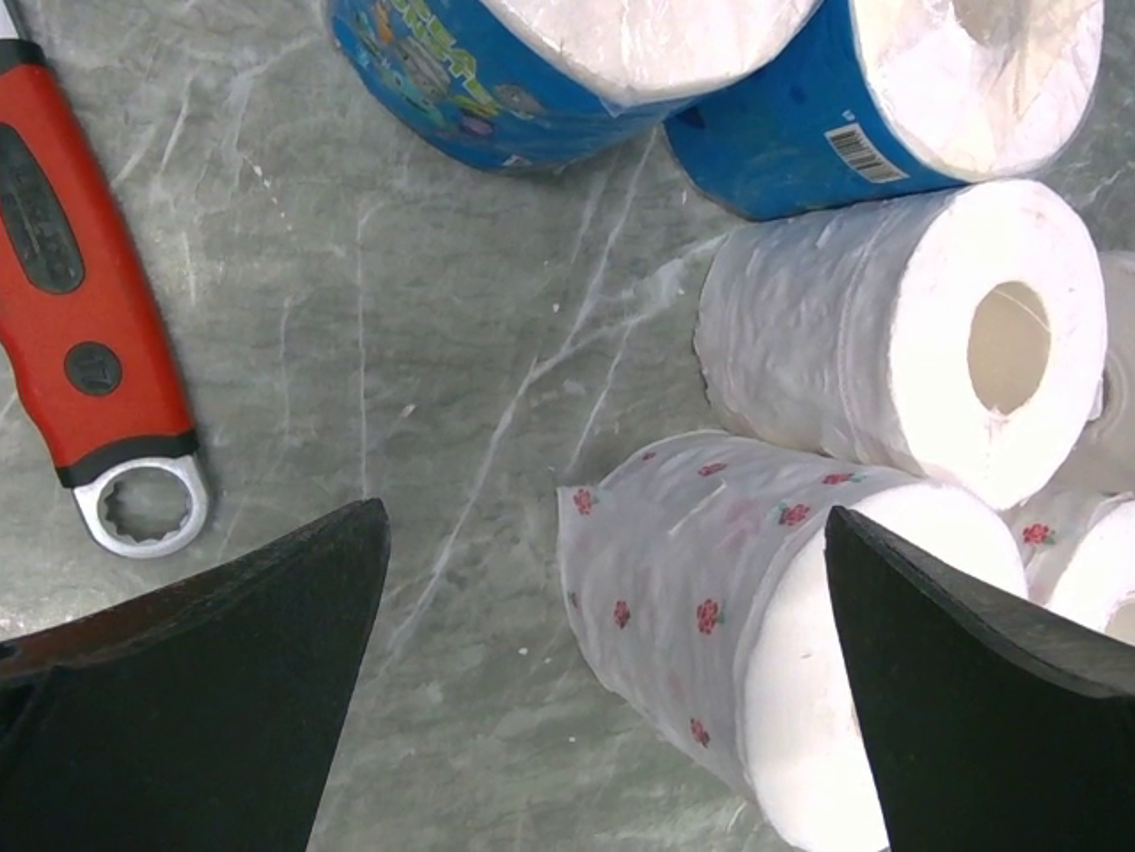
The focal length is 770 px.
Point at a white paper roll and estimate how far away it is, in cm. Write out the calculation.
Position in the image: (690, 540)
Endpoints: (679, 746), (837, 462)
Span in the image = sqrt((837 - 679)^2 + (746 - 462)^2) = 325 px
True span: about 9.6 cm
Distance = focal length * true span / span in the image = 770 * 9.6 / 325 = 22.7 cm
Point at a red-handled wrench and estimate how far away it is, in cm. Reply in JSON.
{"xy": [70, 311], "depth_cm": 19.4}
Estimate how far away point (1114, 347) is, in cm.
30.5
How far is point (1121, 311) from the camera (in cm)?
30.1
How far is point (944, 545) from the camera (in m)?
0.21
